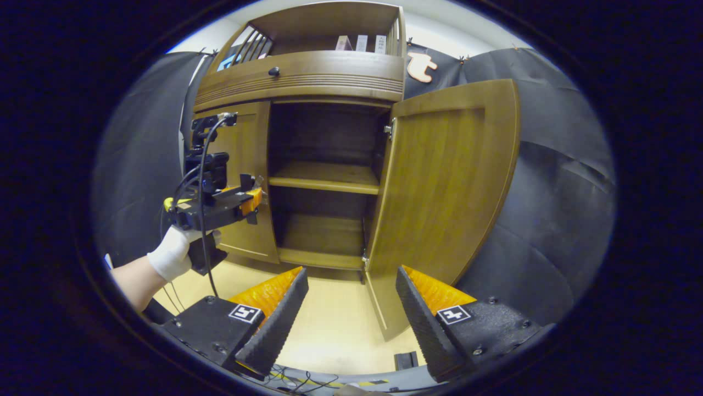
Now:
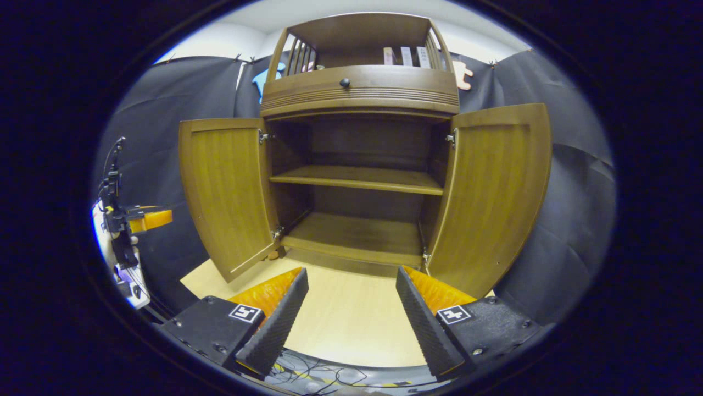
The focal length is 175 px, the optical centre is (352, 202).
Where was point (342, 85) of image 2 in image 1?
[271, 74]
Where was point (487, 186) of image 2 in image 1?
[425, 186]
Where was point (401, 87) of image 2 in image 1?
[337, 73]
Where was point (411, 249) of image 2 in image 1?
[352, 252]
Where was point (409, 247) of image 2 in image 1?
[349, 250]
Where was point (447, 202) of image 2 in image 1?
[383, 201]
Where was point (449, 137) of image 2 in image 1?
[387, 129]
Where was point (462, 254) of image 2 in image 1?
[398, 262]
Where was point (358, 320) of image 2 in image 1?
[300, 326]
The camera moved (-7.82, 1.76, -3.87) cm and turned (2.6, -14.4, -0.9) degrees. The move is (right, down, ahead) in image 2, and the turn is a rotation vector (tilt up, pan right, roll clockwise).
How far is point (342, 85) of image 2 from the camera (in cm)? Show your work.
In image 1: (271, 74)
Lens distortion: too large to triangulate
Depth: about 35.0 cm
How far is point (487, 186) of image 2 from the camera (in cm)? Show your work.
In image 1: (425, 186)
Lens distortion: too large to triangulate
Depth: about 23.3 cm
